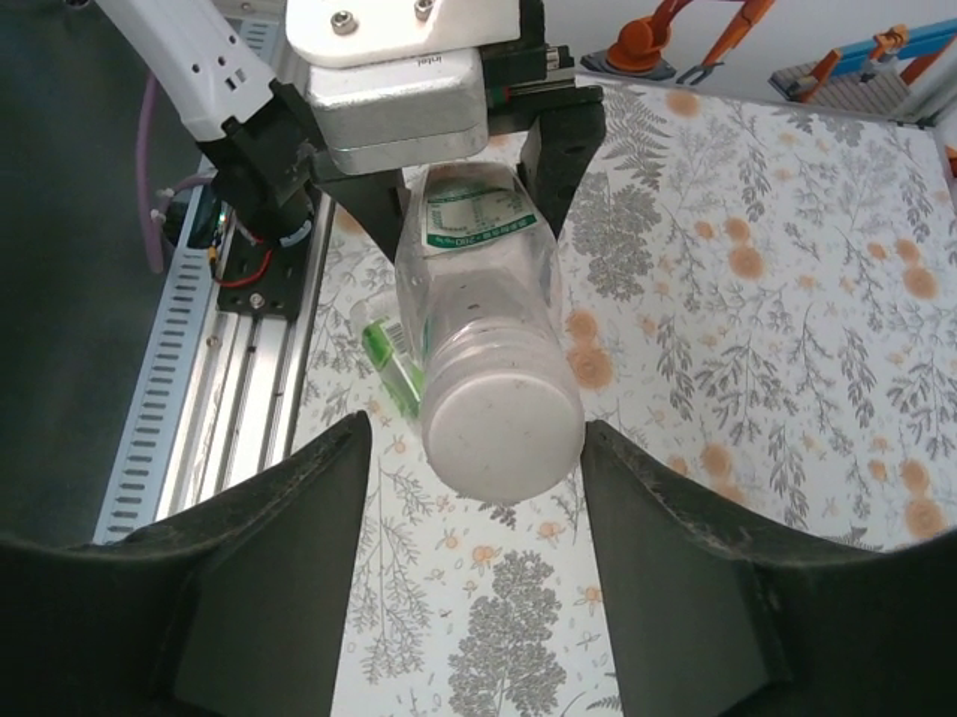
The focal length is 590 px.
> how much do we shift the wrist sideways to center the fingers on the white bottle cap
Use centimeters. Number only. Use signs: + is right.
+0.7
